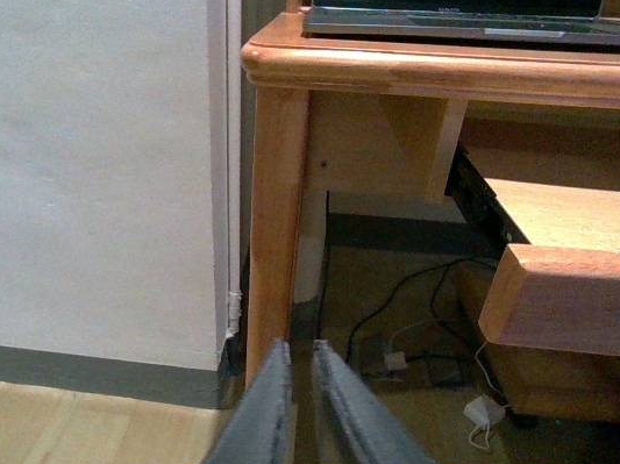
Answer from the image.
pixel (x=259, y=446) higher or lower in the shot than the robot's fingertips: lower
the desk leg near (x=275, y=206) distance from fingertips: 11 inches
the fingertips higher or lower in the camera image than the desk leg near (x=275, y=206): lower
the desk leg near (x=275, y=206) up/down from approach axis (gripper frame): down: 3 inches
